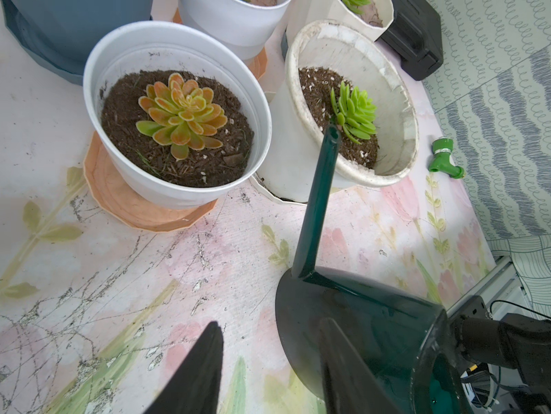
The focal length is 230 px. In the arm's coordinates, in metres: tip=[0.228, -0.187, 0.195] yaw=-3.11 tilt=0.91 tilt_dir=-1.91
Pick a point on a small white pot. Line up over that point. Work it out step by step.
Small white pot: at (145, 45)
Spot straight below the gripper: (200, 309)
Offset right in the picture ≈ -0.078 m
Offset up in the picture ≈ 0.181 m
Picture right, in the arm's axes = (cos(yaw), sin(yaw)) = (cos(-3.11), sin(-3.11)) = (-1.000, -0.032)
Picture up, in the arm's axes = (-sin(yaw), cos(yaw)) = (0.032, -1.000)
Move = offset right × picture right + offset up × picture up = -0.078 × (-1.000, -0.032) + 0.181 × (0.032, -1.000) = (0.084, -0.179) m
Target = tip + move = (0.228, -0.187) + (0.084, -0.179) = (0.312, -0.366) m
Length of the move = √(0.084² + (-0.179)²) = 0.198 m
Lined up to begin with (within 0.02 m)? 0.198 ≥ 0.02, so no
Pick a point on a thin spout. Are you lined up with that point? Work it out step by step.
Thin spout: at (329, 153)
Spot straight below the gripper: (200, 309)
Offset right in the picture ≈ 0.057 m
Offset up in the picture ≈ 0.105 m
Picture right, in the arm's axes = (cos(yaw), sin(yaw)) = (cos(-3.11), sin(-3.11)) = (-1.000, -0.032)
Picture up, in the arm's axes = (-sin(yaw), cos(yaw)) = (0.032, -1.000)
Move = offset right × picture right + offset up × picture up = 0.057 × (-1.000, -0.032) + 0.105 × (0.032, -1.000) = (-0.054, -0.107) m
Target = tip + move = (0.228, -0.187) + (-0.054, -0.107) = (0.174, -0.294) m
Length of the move = √((-0.054)² + (-0.107)²) = 0.120 m
Lined up (within 0.02 m)? 0.120 ≥ 0.02, so no
